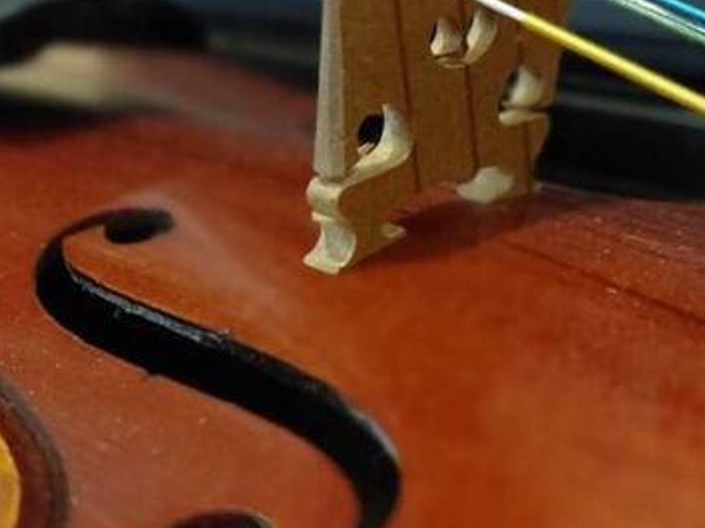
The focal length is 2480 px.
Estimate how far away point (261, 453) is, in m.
0.220
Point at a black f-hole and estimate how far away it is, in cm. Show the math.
Location: (228, 381)
Opposite edges: (56, 238), (383, 521)
Span in pixels = √((383 − 56)² + (521 − 238)²) = 432 px
True span ≈ 4.1 cm
Depth = focal length × true span / span in pixels = 2480 × 4.1 / 432 = 23.5 cm
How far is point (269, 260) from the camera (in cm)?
25.3
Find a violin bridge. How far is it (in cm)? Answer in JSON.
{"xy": [425, 90], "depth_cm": 25.0}
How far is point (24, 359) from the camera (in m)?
0.240
